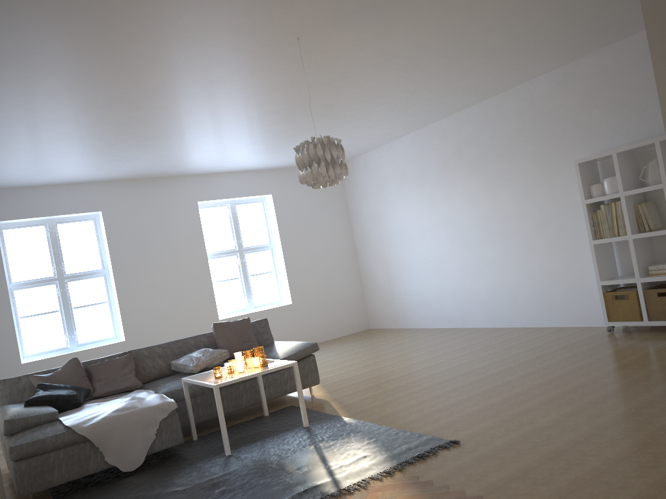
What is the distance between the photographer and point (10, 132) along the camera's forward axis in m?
4.93

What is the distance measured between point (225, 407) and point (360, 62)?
3111mm

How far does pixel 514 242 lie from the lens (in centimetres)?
691

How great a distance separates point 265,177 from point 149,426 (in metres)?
5.36

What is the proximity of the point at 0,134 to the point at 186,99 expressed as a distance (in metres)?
1.61

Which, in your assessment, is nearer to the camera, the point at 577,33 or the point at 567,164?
the point at 577,33

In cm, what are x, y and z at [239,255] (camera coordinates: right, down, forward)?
(-142, -4, 869)

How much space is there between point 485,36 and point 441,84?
1.19 meters

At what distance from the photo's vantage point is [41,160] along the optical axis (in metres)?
5.96

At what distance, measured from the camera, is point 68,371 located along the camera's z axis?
490 cm

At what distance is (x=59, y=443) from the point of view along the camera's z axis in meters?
3.76

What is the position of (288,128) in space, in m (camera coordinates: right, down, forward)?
(-0.51, -1.48, 6.55)

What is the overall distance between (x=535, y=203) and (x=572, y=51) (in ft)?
5.58

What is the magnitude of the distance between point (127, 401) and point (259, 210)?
5056 mm

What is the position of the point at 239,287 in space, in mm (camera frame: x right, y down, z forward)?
(-1416, 436, 8687)

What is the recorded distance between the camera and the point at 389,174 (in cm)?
863

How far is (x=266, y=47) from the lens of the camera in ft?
13.5

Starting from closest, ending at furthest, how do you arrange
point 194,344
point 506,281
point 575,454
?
point 575,454
point 194,344
point 506,281

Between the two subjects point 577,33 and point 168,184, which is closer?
point 577,33

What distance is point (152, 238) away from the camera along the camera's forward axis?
25.6 feet

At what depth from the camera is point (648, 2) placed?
1.64 meters

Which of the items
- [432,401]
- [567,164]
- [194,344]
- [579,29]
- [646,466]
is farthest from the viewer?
[567,164]
